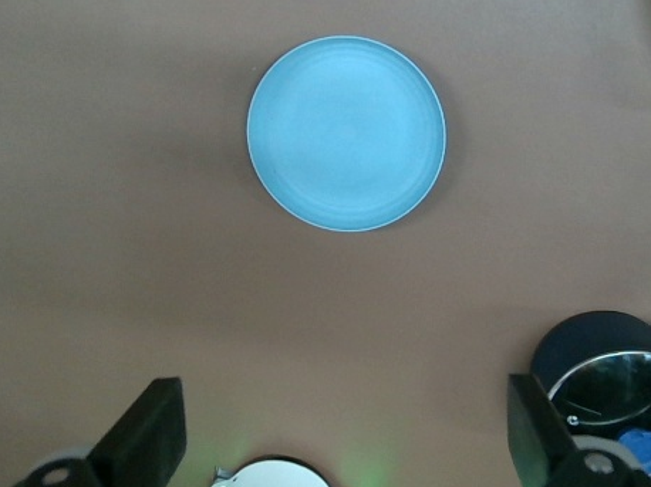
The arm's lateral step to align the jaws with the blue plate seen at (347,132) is 0.023 metres to the left.
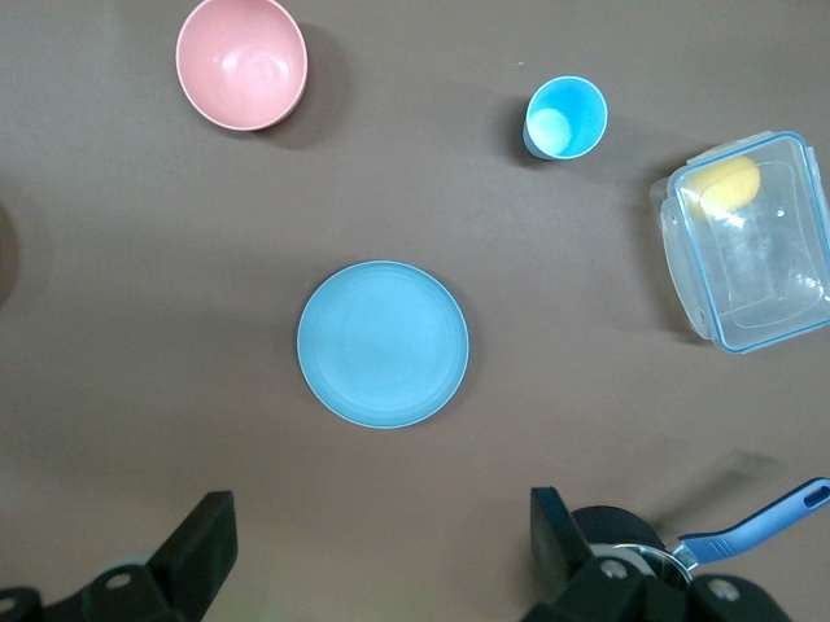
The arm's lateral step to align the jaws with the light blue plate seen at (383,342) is 0.027 metres to the left.
